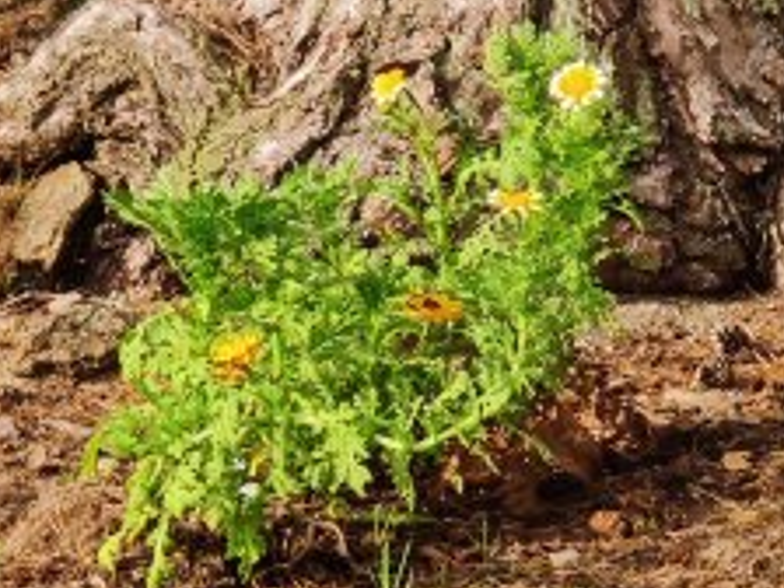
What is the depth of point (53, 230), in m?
5.094
